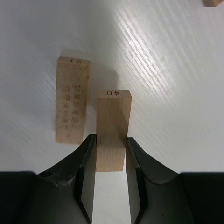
The estimated depth of the block at column 113, row 116 from the camera is 5.2 inches.
The camera is separated from the spot at column 147, row 168 by 3.2 inches.
The depth of the spot at column 115, row 32 is 5.4 inches.
In this image, the depth of the spot at column 71, row 113 is roughly 6.0 inches.
The spot at column 210, row 208 is at a depth of 1.2 inches.
In this image, the depth of the spot at column 58, row 153 is roughly 7.5 inches.
